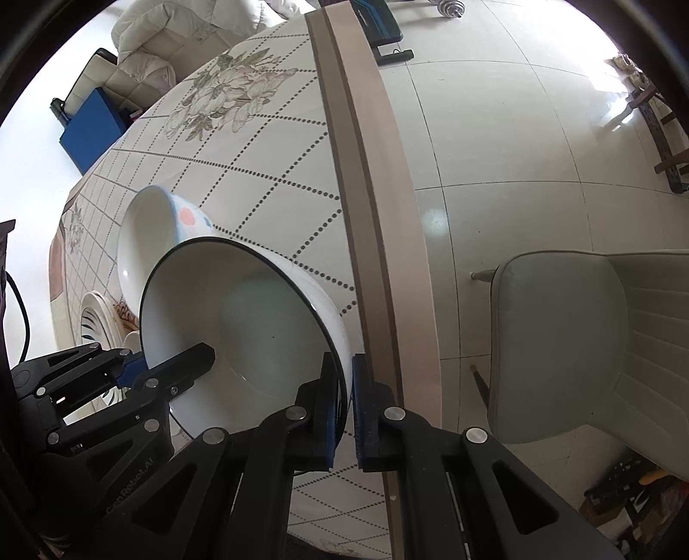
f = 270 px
What's the distance from my viewpoint to pixel x=144, y=328? Roughly is fine.
0.11 m.
Pick the farther one: pixel x=402, y=88 or pixel x=188, y=273.
Pixel x=402, y=88.
How far into the scene is pixel x=392, y=140, counting from the camera? Roughly is fine.
0.17 m.
Find which of pixel x=538, y=122 and pixel x=358, y=390 lies farther from the camera.
Pixel x=538, y=122.
Checking: how far is pixel x=533, y=153 from my camera right now? Roughly is fine.
0.69 m.
What is the true 3D distance from pixel x=358, y=390 to pixel x=392, y=140? Roughly is fine.
0.17 m.
